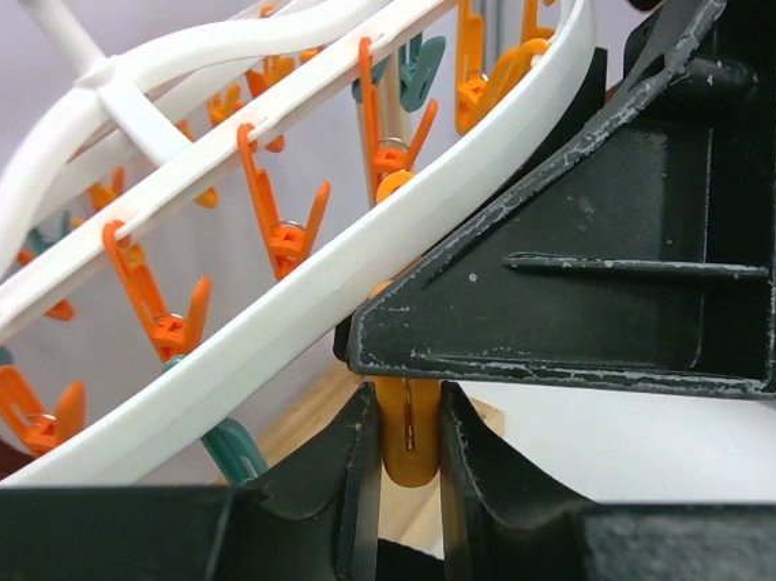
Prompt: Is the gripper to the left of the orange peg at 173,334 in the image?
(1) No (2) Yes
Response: (1) No

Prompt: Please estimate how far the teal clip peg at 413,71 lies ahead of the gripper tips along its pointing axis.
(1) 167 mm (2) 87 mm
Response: (1) 167 mm

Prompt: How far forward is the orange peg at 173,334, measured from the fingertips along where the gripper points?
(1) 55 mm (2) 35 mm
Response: (1) 55 mm

